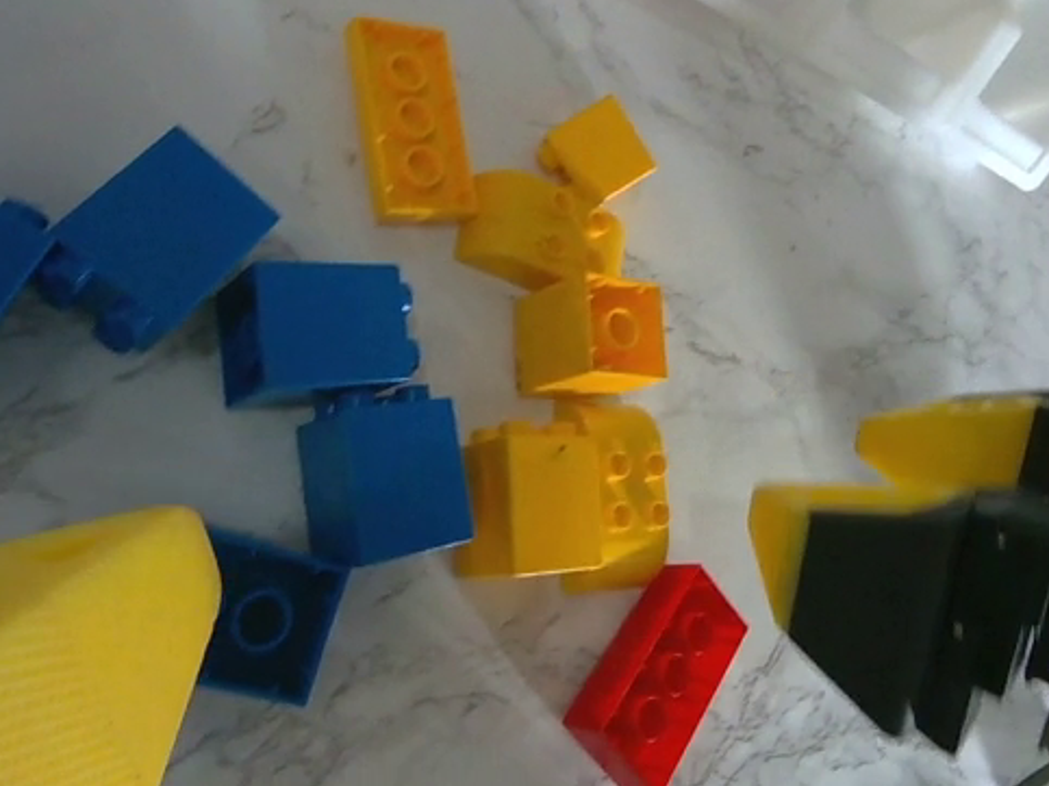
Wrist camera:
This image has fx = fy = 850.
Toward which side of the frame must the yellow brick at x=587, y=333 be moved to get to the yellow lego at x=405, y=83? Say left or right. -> left
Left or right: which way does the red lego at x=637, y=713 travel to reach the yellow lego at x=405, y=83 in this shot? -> left
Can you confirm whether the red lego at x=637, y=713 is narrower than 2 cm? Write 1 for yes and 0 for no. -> 0
